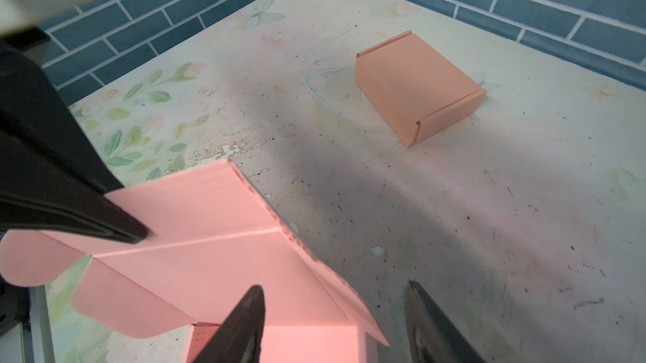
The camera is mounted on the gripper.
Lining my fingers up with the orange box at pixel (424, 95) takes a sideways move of 12.6 cm right.
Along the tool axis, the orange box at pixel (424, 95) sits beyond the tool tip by 25.4 cm.
